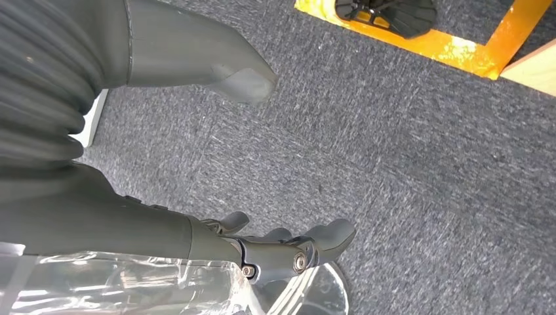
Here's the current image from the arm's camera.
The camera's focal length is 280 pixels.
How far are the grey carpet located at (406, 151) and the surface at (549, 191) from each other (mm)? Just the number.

306

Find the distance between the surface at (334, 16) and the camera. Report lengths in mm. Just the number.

753

